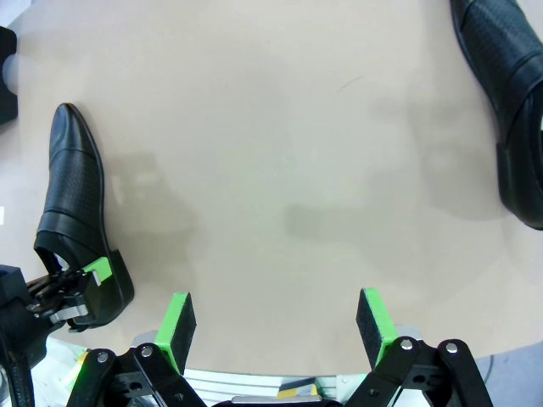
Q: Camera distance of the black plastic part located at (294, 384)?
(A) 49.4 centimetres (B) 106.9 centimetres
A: A
